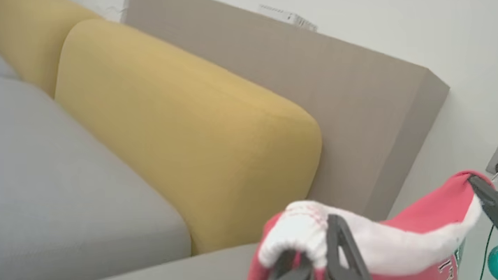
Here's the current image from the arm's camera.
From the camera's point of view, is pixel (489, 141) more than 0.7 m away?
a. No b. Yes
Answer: b. Yes
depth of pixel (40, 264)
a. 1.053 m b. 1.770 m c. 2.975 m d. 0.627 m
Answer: d. 0.627 m
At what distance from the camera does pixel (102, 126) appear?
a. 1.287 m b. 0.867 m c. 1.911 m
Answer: a. 1.287 m
